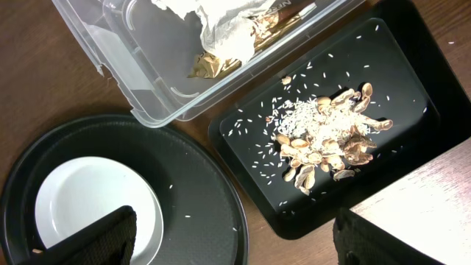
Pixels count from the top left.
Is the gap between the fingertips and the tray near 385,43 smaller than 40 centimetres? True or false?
True

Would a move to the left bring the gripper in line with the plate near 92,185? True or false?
True

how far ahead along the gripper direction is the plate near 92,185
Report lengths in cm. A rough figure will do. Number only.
21

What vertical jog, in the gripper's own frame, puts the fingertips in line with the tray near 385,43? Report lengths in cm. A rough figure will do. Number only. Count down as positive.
-5

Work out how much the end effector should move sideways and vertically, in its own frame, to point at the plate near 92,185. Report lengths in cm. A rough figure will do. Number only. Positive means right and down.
(-21, 14)

